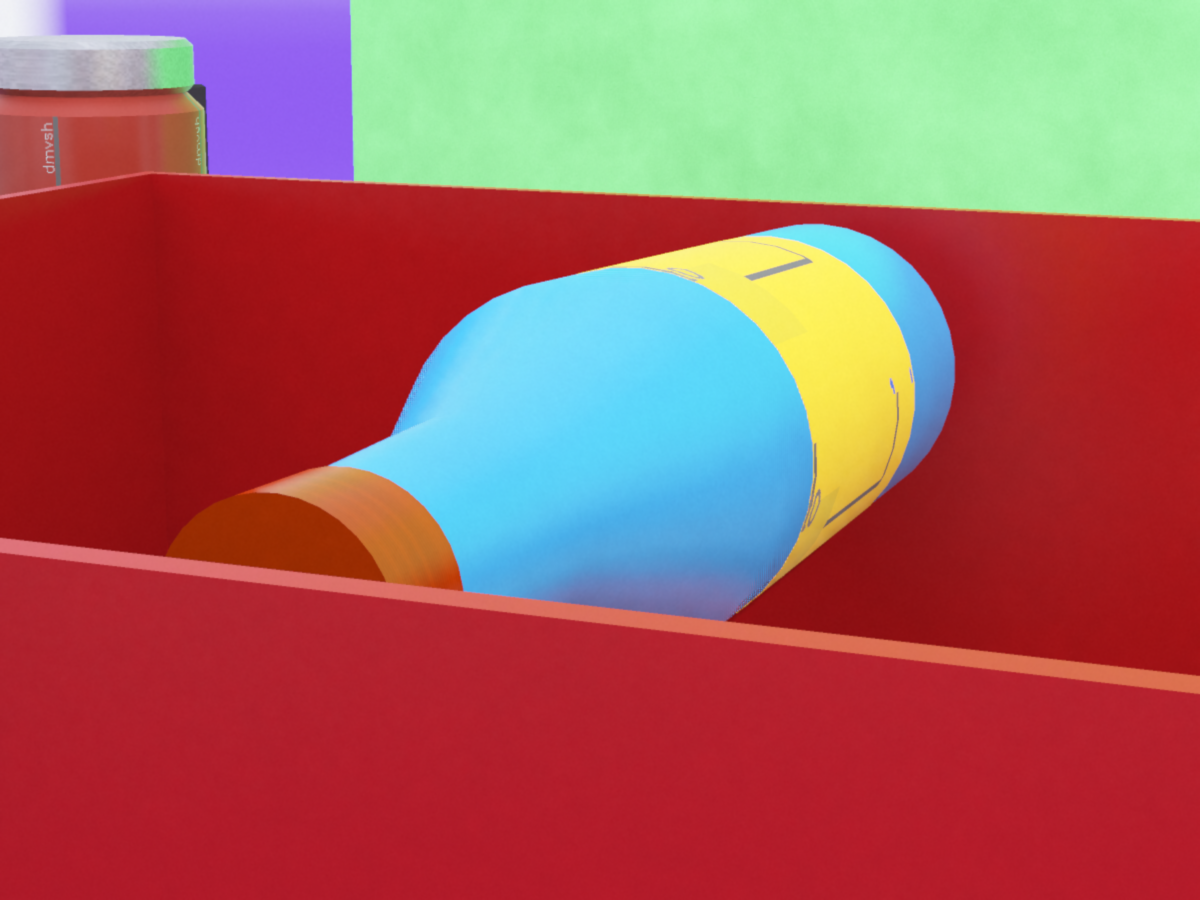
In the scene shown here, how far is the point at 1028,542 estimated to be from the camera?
0.456 metres

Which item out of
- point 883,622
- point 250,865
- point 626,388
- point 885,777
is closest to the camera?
point 885,777

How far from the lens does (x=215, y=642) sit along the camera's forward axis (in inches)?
7.03

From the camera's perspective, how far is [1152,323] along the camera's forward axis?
43.7 cm

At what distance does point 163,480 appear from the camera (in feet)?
1.732

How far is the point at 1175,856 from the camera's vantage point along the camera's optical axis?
0.504 ft

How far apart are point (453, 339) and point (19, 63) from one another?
31.6cm

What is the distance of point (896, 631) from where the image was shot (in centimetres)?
47.0

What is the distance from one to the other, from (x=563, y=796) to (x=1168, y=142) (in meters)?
0.718

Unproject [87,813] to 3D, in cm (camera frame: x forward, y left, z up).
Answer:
(18.7, 4.6, -3.2)

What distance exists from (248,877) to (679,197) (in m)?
0.303

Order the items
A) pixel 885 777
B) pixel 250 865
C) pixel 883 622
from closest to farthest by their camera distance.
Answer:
pixel 885 777
pixel 250 865
pixel 883 622

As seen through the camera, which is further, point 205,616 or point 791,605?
point 791,605

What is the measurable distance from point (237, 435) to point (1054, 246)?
8.05 inches

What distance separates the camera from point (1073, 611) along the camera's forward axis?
0.456m

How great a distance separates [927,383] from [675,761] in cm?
24.9

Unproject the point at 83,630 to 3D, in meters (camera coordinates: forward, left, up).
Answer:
(0.183, 0.045, -0.016)

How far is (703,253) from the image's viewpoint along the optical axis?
358 mm

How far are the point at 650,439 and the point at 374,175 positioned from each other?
86.5 cm

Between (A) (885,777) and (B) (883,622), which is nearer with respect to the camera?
(A) (885,777)

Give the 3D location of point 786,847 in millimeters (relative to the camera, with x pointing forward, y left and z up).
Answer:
(164, -15, -31)

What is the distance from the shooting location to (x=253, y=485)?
520 millimetres
